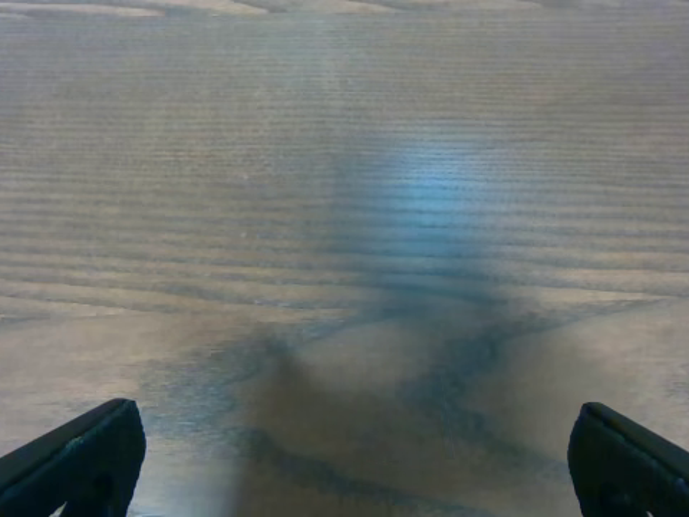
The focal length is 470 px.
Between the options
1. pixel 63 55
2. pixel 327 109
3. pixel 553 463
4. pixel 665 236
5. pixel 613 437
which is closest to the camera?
pixel 613 437

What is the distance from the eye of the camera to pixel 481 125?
22.8 cm

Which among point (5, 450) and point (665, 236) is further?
point (665, 236)

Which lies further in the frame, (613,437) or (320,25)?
(320,25)

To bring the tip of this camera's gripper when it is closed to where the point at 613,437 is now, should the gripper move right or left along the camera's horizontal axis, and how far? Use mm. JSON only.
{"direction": "right", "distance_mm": 46}

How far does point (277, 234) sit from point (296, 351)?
0.052 meters

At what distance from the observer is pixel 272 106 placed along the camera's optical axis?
23.6 cm

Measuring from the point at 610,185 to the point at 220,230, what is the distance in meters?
0.178

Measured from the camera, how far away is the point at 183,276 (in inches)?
7.74

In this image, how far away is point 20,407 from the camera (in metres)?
0.175

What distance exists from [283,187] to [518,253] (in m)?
0.108

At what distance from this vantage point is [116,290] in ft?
0.639

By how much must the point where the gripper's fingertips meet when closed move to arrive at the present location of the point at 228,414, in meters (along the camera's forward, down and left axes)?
(0.077, 0.024, 0.043)

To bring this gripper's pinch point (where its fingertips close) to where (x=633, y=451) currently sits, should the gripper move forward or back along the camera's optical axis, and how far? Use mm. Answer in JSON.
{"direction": "back", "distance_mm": 22}

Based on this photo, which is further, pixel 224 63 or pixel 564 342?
pixel 224 63

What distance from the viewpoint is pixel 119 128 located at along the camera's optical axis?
0.763 ft

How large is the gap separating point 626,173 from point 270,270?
0.557ft

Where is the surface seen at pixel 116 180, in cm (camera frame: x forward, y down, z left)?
(21.9, -3.7, 10.6)

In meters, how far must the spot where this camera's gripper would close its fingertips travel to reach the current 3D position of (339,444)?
0.079

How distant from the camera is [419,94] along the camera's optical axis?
0.238m

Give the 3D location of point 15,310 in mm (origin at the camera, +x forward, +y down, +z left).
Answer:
(192, 22, 135)

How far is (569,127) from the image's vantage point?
22.6 cm

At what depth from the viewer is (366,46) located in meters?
0.254

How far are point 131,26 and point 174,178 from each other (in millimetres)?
114

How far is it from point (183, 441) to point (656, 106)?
266mm

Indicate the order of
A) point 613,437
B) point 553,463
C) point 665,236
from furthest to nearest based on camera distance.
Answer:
point 665,236
point 553,463
point 613,437

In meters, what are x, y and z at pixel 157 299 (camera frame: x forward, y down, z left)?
(0.192, 0.017, 0.077)
